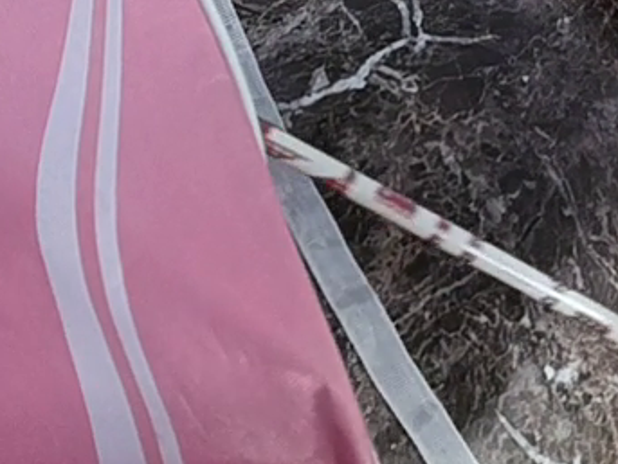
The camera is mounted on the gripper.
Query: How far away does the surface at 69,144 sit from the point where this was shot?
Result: Roughly 4.8 in from the viewpoint.
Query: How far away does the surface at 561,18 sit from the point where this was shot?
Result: Roughly 12.4 in from the viewpoint.
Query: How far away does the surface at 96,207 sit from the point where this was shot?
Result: Roughly 4.7 in from the viewpoint.
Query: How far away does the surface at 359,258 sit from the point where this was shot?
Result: Roughly 9.6 in from the viewpoint.
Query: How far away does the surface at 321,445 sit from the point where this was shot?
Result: Roughly 4.0 in from the viewpoint.
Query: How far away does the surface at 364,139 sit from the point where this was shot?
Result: Roughly 10.2 in from the viewpoint.
